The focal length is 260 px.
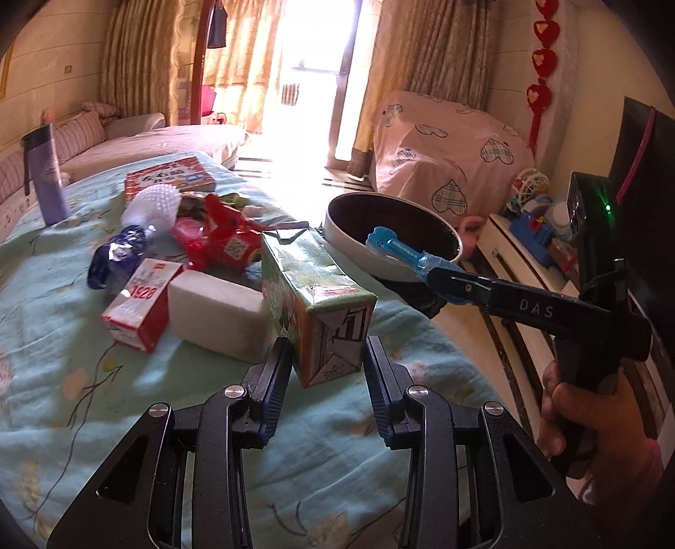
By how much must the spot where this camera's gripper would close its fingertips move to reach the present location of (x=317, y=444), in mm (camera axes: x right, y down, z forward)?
(-4, 74, 14)

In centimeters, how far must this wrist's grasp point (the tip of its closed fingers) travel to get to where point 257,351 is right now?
6.1

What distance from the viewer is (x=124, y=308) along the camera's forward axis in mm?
167

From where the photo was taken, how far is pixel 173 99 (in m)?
1.656

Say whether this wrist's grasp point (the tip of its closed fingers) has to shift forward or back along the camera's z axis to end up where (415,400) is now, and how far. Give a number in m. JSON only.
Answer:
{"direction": "back", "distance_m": 0.061}

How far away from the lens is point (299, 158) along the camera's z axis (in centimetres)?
240.9

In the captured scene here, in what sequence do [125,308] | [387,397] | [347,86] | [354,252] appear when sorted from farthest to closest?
[347,86] > [354,252] > [125,308] > [387,397]

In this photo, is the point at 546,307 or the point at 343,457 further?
the point at 343,457

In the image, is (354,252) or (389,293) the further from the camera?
(354,252)

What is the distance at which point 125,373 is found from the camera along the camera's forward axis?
0.151 metres

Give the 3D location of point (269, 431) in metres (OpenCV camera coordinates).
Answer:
(-0.018, 0.049, 0.071)

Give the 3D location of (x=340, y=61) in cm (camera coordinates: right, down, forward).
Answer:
(12.7, -179.0, 160.9)

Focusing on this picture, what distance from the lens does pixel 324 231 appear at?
33.2cm

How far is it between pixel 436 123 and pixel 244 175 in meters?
1.437

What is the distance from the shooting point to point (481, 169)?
1.059 meters

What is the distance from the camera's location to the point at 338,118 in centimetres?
195.2

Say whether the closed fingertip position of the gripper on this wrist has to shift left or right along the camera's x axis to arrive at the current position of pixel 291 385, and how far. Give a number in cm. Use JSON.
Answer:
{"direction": "left", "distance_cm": 2.4}

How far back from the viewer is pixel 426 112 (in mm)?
1371

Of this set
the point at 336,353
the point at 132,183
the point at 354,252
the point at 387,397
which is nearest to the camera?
the point at 387,397

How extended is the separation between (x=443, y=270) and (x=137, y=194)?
35.5 cm

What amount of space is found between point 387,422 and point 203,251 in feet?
0.772

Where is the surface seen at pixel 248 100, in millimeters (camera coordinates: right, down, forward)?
(-1041, -2417, 2852)

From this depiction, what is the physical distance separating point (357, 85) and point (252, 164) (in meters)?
1.163

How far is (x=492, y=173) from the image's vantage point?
1.045 m

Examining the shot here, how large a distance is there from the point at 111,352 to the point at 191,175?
348mm

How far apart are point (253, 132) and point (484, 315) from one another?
3.503 meters
